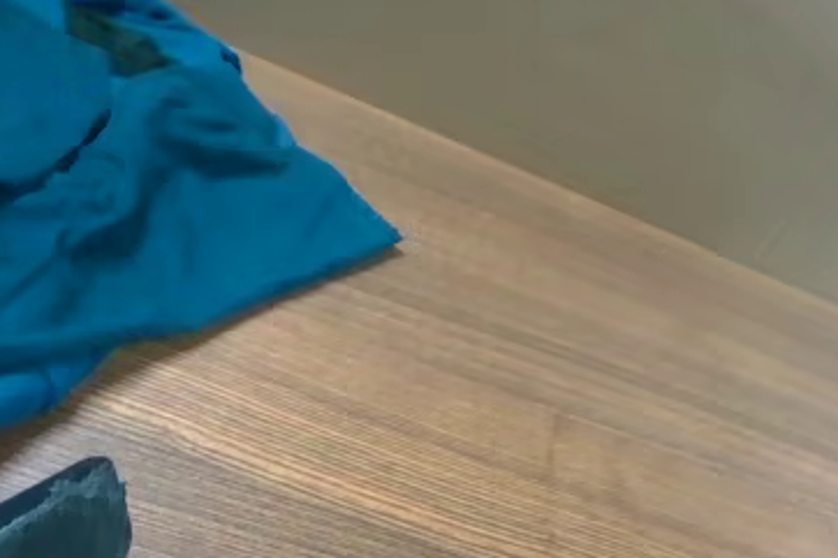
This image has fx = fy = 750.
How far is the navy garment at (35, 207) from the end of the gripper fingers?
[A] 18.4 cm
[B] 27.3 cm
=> B
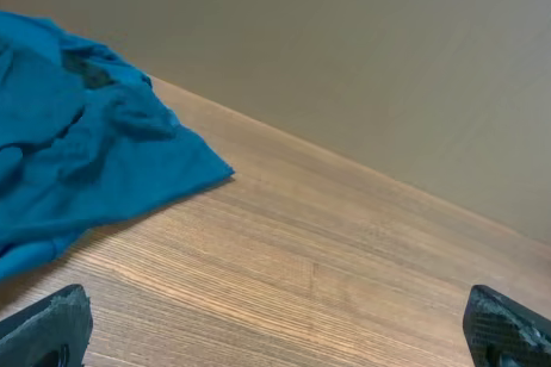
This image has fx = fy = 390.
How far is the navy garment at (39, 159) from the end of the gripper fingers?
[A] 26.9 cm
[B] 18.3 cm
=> A
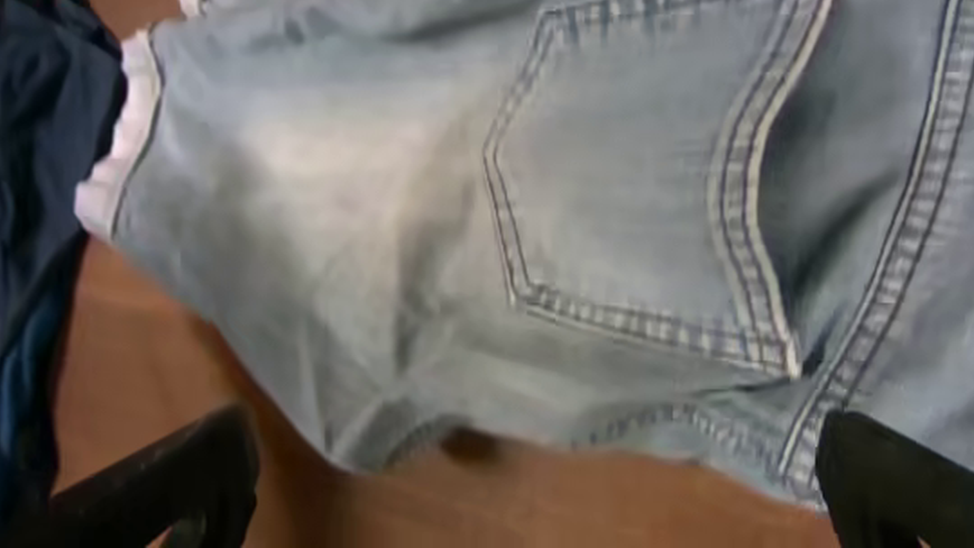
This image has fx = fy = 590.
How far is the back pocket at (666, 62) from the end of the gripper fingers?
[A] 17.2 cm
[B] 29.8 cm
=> A
